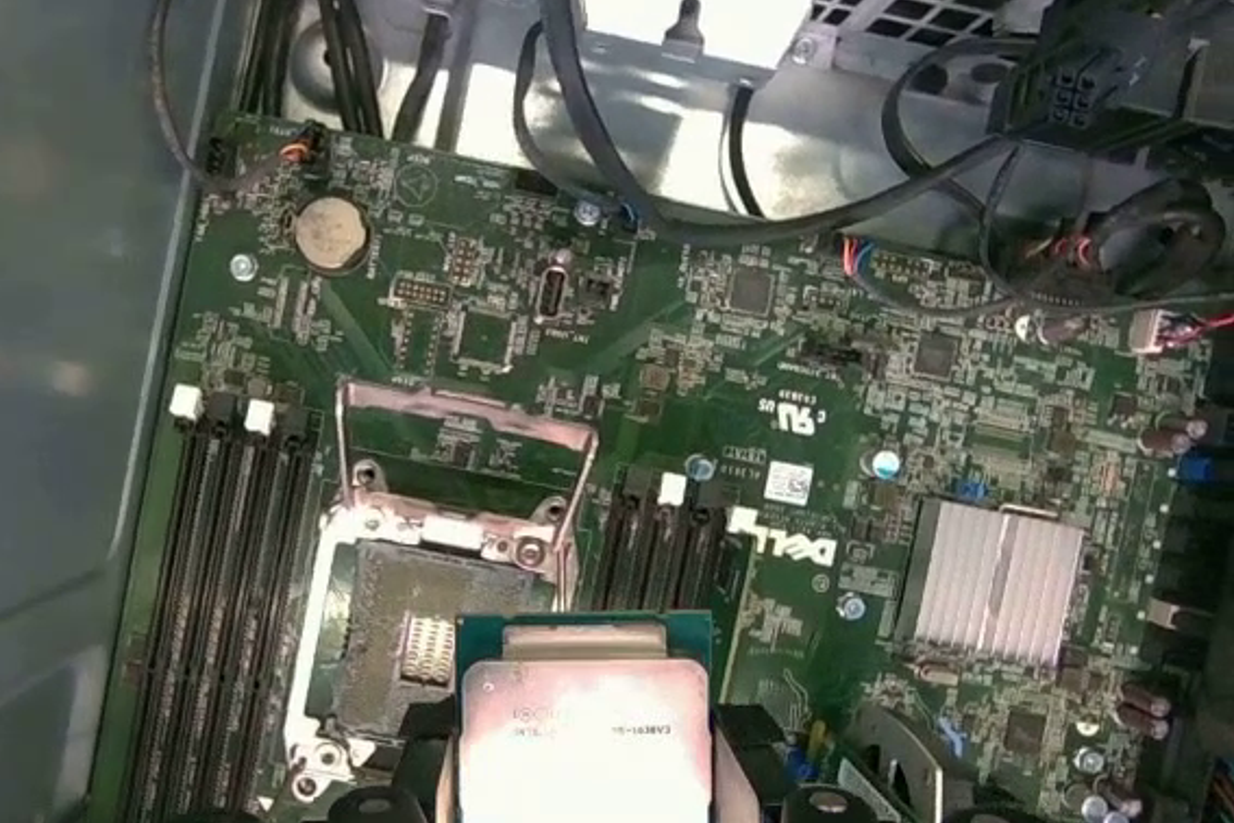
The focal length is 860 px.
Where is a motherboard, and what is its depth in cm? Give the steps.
Location: (910, 506)
Endpoints: (146, 490), (1148, 600)
Span in the image = √((1148 - 146)² + (600 - 490)²) = 1008 px
True span ≈ 30.6 cm
Distance = focal length · true span / span in the image = 860 · 30.6 / 1008 = 26.1 cm
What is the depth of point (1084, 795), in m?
0.263
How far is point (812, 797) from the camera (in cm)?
10.6
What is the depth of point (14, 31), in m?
0.156
